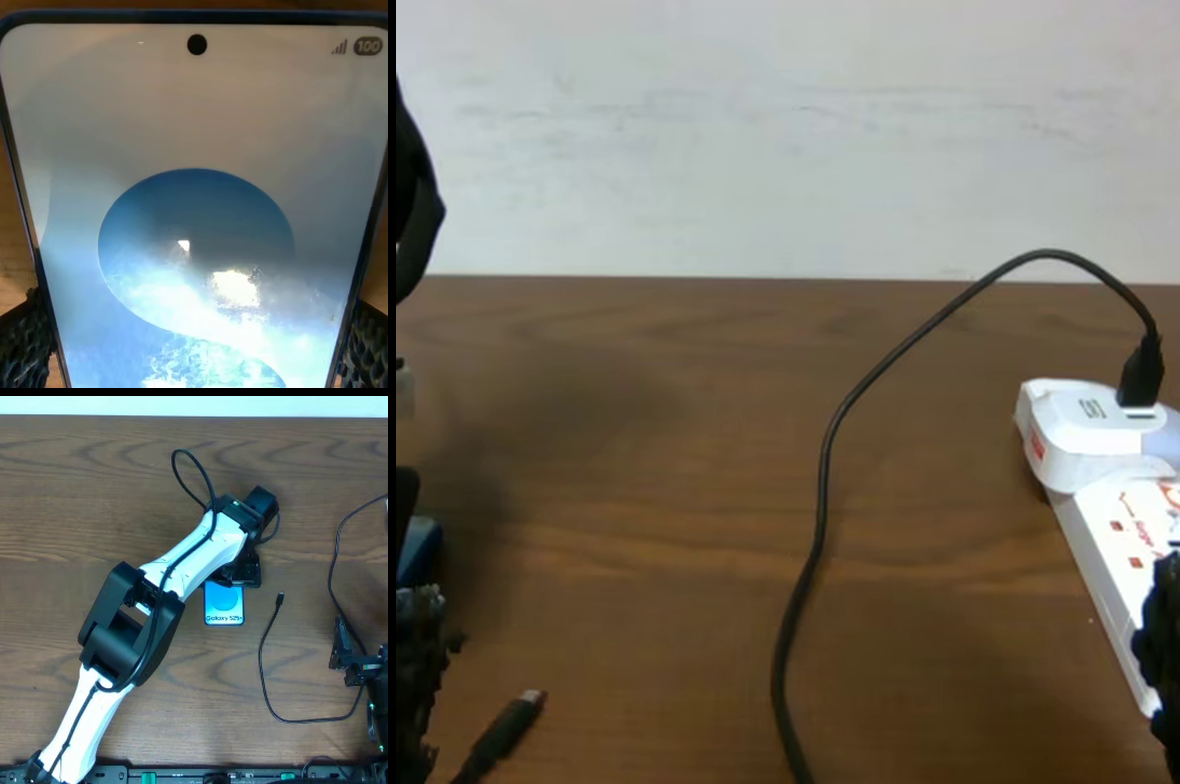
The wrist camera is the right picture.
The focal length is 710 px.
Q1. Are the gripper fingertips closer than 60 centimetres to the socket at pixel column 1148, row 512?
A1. yep

